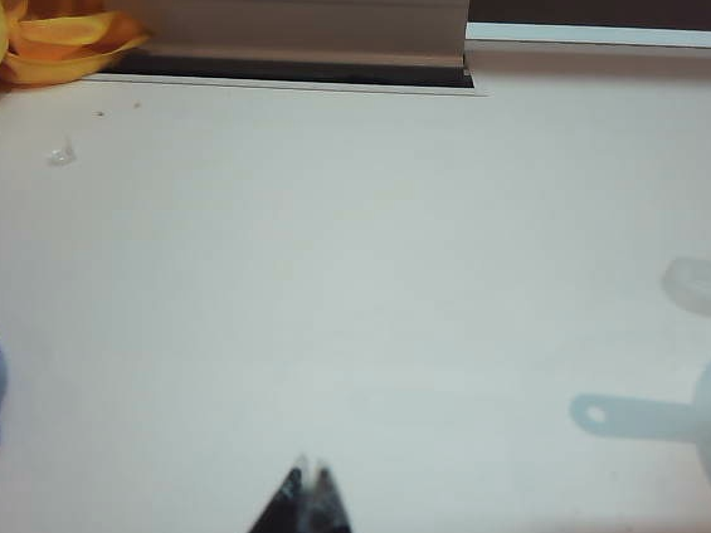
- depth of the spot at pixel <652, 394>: 254 mm
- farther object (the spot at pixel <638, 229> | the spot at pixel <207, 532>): the spot at pixel <638, 229>
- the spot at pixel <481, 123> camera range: 468 mm
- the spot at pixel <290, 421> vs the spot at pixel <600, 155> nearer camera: the spot at pixel <290, 421>
